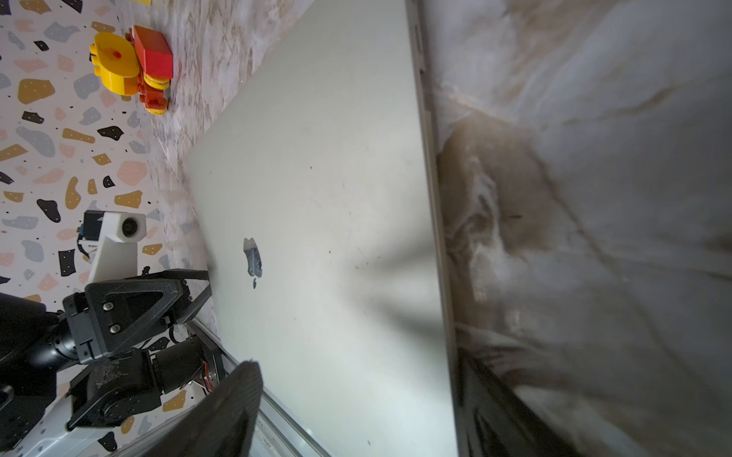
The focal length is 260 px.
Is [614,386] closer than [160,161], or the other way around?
[614,386]

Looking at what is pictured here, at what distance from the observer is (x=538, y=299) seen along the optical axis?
7.7 centimetres

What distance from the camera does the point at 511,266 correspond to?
0.080 metres

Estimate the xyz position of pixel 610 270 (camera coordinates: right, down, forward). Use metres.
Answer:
(0.063, 0.010, 0.064)

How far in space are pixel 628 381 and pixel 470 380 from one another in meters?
0.041

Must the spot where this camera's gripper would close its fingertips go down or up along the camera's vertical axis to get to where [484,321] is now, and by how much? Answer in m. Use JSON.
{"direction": "up", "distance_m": 0.020}

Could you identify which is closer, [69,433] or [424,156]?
[424,156]

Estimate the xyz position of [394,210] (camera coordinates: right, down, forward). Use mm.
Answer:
(13, -6, 99)

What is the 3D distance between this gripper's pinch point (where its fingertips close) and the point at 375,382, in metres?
0.035

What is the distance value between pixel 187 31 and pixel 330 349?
0.325 m

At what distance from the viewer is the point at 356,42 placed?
100mm

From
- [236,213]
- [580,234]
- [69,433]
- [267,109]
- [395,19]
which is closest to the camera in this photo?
[580,234]

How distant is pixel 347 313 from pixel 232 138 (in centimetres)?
16.2

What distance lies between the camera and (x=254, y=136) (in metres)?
0.175

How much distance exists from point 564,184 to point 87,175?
0.857m

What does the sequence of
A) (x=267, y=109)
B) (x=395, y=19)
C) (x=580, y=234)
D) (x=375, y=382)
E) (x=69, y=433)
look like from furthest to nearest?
(x=69, y=433) > (x=267, y=109) > (x=375, y=382) > (x=395, y=19) > (x=580, y=234)

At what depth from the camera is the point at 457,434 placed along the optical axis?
0.097 meters

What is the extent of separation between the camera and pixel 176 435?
62 mm

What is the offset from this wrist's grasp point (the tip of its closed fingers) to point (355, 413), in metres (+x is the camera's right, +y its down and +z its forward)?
(-0.003, 0.043, 0.043)

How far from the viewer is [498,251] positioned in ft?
0.270

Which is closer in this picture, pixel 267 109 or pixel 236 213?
pixel 267 109

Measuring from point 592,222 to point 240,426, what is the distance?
118mm

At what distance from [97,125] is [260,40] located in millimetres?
707

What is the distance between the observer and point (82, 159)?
58.0 cm

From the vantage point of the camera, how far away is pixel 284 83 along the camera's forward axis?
0.140m

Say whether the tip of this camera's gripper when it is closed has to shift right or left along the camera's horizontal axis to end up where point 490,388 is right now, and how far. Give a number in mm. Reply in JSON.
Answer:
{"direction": "right", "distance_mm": 39}

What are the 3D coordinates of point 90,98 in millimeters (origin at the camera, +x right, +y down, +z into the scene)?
(-622, -276, 589)
